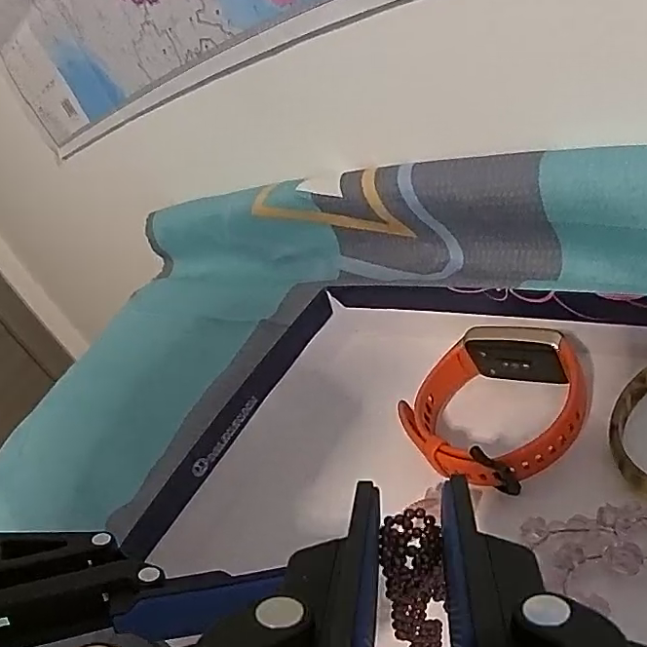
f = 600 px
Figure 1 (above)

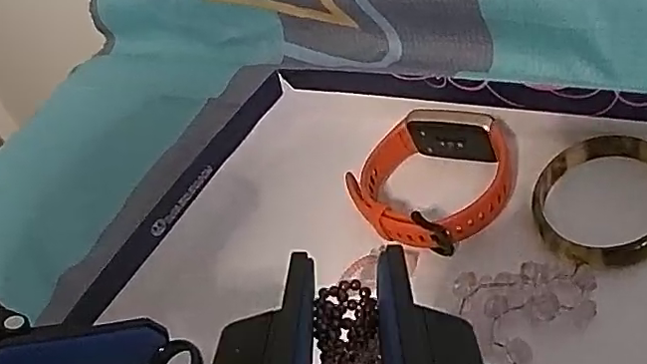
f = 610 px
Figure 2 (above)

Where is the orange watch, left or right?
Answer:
right
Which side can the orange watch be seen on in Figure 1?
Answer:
right
